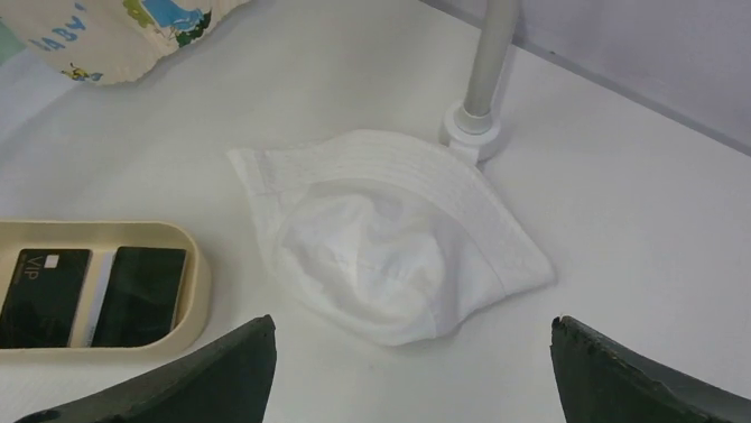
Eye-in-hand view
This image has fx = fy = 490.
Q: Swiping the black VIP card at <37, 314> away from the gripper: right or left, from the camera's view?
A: Left.
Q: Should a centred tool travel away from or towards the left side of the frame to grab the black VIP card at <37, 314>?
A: Towards.
